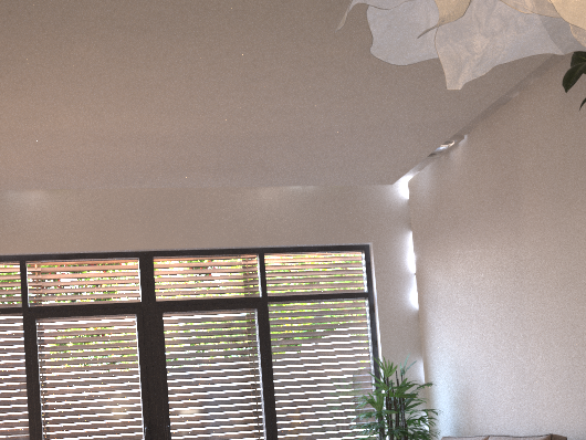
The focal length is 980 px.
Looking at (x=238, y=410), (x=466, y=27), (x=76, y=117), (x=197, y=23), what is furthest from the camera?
(x=238, y=410)

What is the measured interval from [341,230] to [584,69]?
559cm

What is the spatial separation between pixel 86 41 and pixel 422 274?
493 centimetres

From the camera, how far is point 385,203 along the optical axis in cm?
1017

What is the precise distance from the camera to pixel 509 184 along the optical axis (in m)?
7.93

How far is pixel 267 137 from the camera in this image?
8010 mm

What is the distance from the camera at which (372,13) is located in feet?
5.36

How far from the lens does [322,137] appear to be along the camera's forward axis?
8.11 m

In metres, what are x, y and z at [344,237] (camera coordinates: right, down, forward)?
(0.52, 0.18, 10.00)

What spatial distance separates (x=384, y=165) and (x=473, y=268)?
1281mm

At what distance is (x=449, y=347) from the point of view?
30.2ft

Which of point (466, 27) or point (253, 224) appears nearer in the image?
point (466, 27)

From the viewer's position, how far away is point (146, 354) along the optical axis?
9.42 m

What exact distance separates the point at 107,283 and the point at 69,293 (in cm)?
37

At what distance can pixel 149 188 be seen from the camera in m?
9.68

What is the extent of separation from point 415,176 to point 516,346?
2.75 m

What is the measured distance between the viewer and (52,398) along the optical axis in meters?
9.21

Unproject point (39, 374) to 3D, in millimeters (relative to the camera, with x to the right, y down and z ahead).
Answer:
(-2374, 1442, 9166)

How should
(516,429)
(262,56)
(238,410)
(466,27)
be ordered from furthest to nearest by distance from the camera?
1. (238,410)
2. (516,429)
3. (262,56)
4. (466,27)

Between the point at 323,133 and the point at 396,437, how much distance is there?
2.96 metres

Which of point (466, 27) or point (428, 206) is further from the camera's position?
point (428, 206)

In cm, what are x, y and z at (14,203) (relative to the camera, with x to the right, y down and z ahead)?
(-259, -14, 937)

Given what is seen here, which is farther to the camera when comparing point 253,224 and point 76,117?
point 253,224
